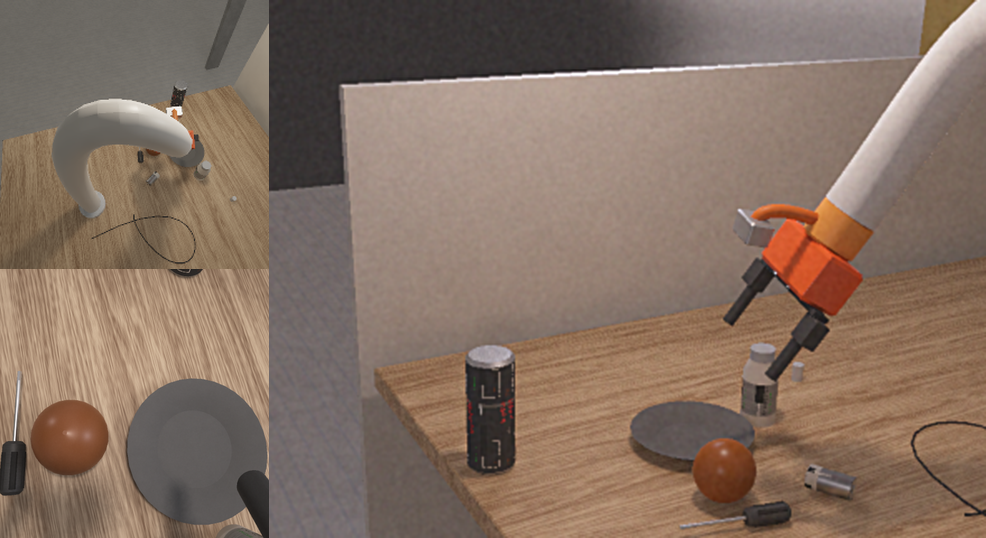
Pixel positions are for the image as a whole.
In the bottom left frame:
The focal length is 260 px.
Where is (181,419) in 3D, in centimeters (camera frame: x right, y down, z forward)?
(5.0, 1.8, 27.8)

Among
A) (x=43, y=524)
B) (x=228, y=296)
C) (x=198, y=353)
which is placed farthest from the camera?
(x=228, y=296)

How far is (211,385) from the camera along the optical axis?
27.6 cm

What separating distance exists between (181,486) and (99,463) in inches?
3.35

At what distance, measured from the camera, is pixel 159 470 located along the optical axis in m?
0.262

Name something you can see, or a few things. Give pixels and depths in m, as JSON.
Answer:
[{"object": "ball", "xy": [69, 437], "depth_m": 0.203}, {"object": "plate", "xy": [195, 450], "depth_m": 0.272}, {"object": "screwdriver", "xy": [13, 455], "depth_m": 0.239}]

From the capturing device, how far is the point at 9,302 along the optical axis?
295mm

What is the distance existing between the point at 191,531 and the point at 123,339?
215 millimetres

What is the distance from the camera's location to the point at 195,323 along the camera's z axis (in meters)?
0.310

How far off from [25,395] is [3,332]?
0.075 metres

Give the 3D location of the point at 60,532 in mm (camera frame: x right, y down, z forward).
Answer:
(-70, 121, 247)

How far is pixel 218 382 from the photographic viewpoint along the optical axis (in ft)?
0.971

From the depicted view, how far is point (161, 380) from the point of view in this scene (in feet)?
0.952

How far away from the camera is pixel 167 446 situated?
270mm

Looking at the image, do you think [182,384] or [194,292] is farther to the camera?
[194,292]

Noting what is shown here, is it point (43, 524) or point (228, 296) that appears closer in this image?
point (43, 524)

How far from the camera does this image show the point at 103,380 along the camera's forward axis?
0.284 metres

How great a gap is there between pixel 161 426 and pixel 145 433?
0.021 meters
